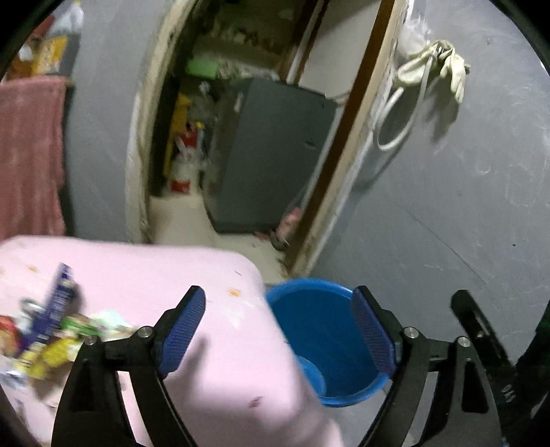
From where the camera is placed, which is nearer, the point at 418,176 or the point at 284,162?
the point at 418,176

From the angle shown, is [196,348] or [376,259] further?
[376,259]

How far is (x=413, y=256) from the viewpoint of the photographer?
0.60 metres

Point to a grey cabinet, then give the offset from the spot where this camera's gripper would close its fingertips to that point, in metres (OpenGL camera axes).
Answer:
[268,158], offset (-0.036, 0.393, -0.863)

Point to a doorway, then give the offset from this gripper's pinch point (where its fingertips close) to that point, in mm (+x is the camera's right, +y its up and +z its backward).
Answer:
(241, 154), offset (-162, 389, -795)

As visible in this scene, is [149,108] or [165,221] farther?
[165,221]

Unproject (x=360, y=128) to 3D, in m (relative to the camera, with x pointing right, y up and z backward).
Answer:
(0.307, 0.372, -0.656)

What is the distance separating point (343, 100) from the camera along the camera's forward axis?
0.95 meters

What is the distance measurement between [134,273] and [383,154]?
0.87m

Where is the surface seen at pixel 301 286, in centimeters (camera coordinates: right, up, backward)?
(5.3, -11.2, -41.9)

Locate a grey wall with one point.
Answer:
(464, 206)

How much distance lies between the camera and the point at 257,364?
0.16 metres

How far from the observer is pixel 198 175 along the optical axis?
1441 mm

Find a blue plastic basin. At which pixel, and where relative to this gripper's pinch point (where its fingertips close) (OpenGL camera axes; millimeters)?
[330,340], offset (135, -237, -330)

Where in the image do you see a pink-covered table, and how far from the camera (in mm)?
[144,285], 194 mm

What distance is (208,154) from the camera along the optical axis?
1.32m

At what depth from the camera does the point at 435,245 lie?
53.0 cm

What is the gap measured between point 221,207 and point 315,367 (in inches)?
33.60

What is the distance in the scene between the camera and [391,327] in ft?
0.23

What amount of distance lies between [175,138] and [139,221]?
0.93 m

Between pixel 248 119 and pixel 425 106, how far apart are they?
0.74 m

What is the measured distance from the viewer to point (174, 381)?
4.84 inches
